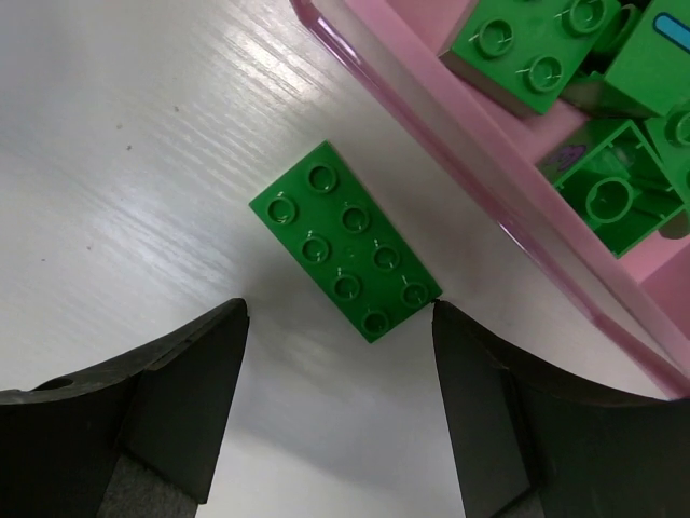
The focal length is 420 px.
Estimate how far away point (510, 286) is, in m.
0.152
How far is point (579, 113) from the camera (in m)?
0.131
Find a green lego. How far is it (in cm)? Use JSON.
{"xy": [317, 209], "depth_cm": 13.3}
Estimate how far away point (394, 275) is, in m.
0.138
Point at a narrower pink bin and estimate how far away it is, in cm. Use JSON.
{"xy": [389, 42], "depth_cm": 6.0}
